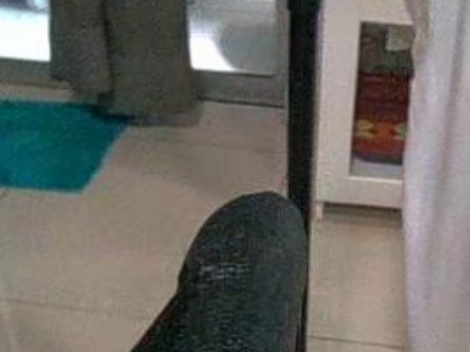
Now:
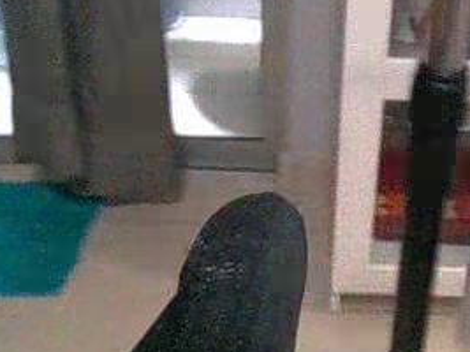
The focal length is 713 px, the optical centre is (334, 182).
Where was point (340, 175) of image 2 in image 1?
[325, 94]
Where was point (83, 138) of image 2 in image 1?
[110, 61]
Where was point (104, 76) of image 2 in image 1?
[129, 5]
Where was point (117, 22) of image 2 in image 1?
out of view
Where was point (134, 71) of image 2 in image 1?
[155, 2]
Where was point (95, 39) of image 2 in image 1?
out of view
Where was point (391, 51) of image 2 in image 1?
out of view
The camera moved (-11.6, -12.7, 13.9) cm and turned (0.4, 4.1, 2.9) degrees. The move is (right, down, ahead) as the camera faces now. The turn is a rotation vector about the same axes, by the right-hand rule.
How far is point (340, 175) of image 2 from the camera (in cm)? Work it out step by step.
Match in image 1: (325, 94)
Lens distortion: small
Without the rotation = (325, 94) rotated by (-0.4, -4.1, -2.9) degrees = (270, 101)
Shift in y = 101 − 175 = -74 px
Pixels from centre = 101 − 182 = -81 px
Depth = (focal length × move down − pixels from centre × move ahead) / shift = (713 × (-12.7) − (-81) × 13.9) / (-74) = (-9055.1 − (-1125.9)) / (-74) = -7929.2 / (-74) = 107.2 cm
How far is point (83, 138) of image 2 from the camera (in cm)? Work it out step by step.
Match in image 1: (110, 61)
Lens distortion: small
Without the rotation = (110, 61) rotated by (-0.4, -4.1, -2.9) degrees = (47, 76)
Shift in y = 76 − 138 = -62 px
Pixels from centre = 76 − 182 = -106 px
Depth = (focal length × move down − pixels from centre × move ahead) / shift = (713 × (-12.7) − (-106) × 13.9) / (-62) = (-9055.1 − (-1473.4)) / (-62) = -7581.7 / (-62) = 122.3 cm
